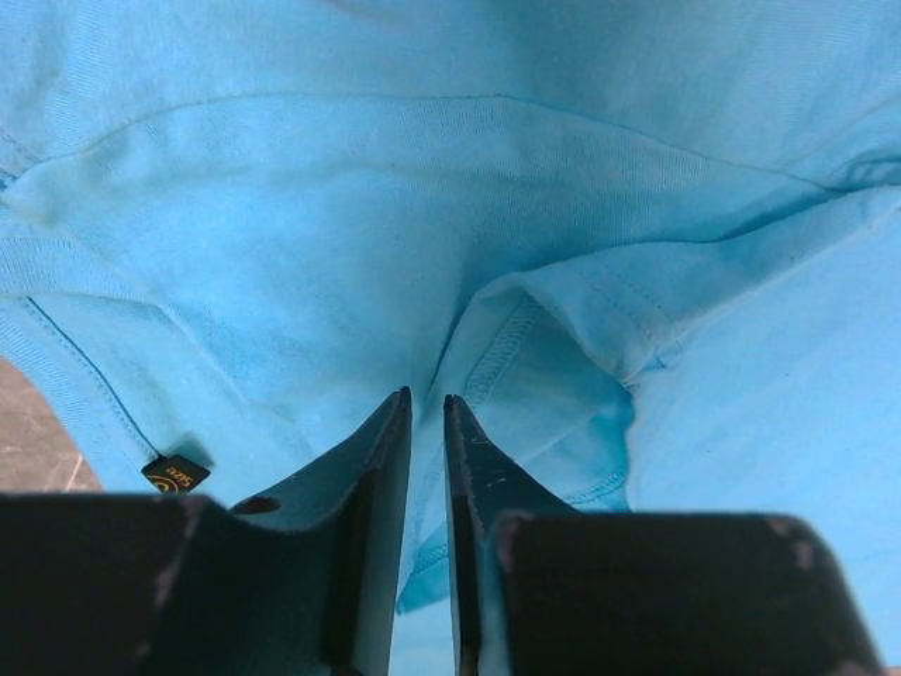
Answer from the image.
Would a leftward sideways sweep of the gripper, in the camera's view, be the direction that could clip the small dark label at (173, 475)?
Yes.
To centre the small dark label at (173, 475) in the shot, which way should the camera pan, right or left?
Left.
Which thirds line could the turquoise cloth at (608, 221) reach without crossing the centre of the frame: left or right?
Right.
